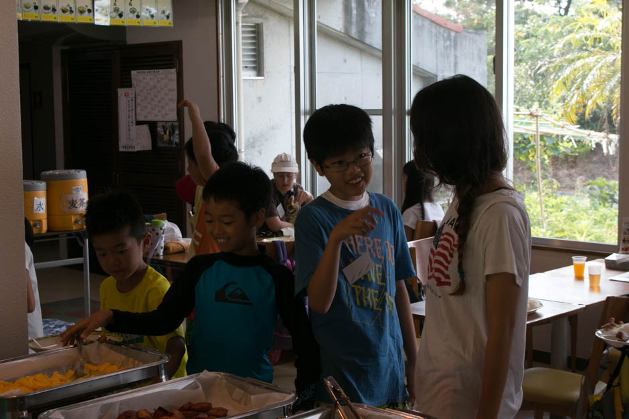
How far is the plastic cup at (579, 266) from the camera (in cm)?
346.1
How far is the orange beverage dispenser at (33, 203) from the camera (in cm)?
413.7
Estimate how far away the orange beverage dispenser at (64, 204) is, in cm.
432.4
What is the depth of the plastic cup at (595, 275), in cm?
318.4
